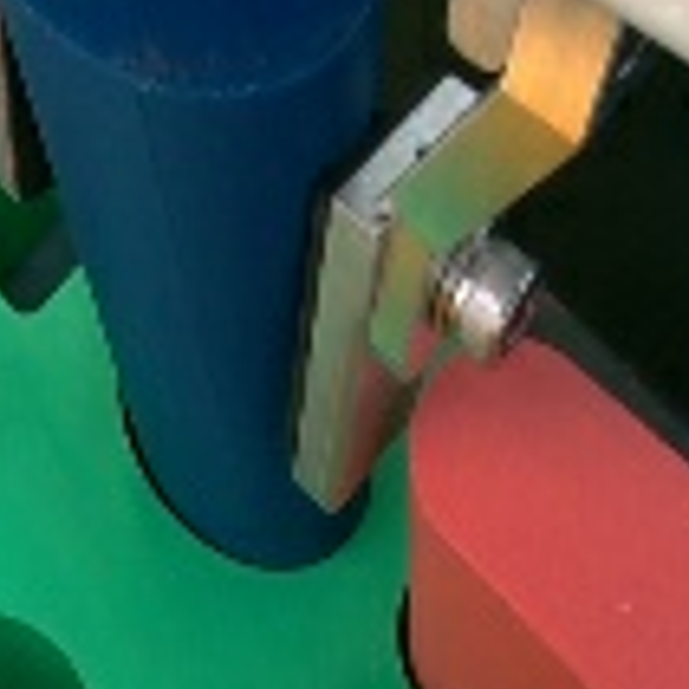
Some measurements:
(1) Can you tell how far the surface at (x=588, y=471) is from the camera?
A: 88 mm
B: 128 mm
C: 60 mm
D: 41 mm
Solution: B
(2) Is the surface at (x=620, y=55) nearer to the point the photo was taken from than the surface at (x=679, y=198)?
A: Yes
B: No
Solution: A
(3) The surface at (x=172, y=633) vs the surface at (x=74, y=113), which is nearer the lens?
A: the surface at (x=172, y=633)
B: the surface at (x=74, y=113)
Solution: B
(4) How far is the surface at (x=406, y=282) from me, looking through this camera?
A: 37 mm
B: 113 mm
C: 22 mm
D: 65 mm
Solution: B
